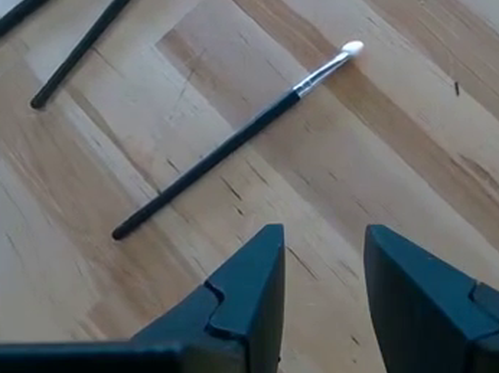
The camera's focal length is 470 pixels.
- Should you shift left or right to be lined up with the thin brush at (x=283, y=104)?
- Left
